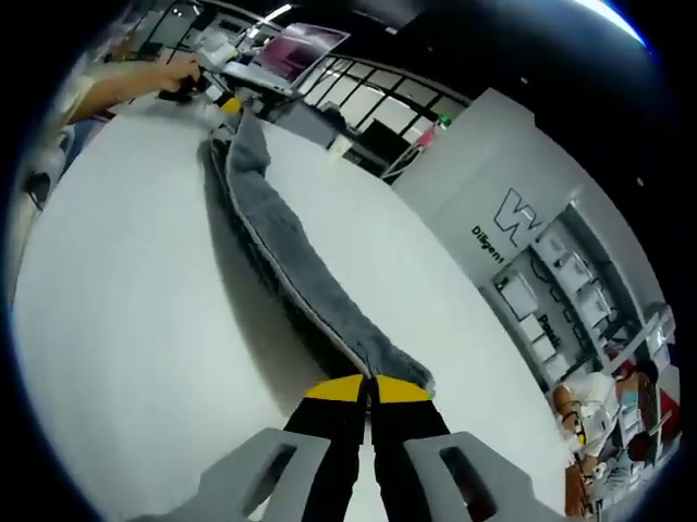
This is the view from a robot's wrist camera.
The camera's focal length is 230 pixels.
Of the spot at pixel <486, 182> and the spot at pixel <354, 179>, which has the smaller depth?

spot at pixel <354, 179>

Can you tell how far the spot at pixel <204, 326> is from the camera, in m?

0.14

Tell me the distance between the camera and the spot at pixel <184, 326>. [m]

0.13

How far do you reckon the spot at pixel <184, 326> is from the spot at pixel <511, 175>, in m?

2.92

How far is the spot at pixel <486, 182> located from the spot at pixel <468, 233>, in m?

0.66

